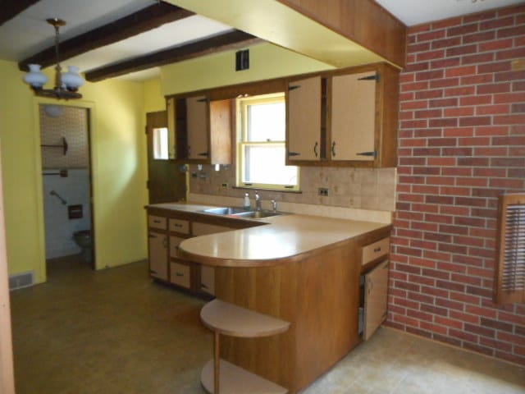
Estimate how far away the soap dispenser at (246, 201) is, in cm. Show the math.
Endpoints: (247, 192), (247, 209)
Physical span ≈ 17.7 cm
Apparent span = 209 - 192 = 17 px
Focal length ≈ 370 px
Depth = focal length * physical span / apparent span = 370 * 17.7 / 17 = 385.2 cm
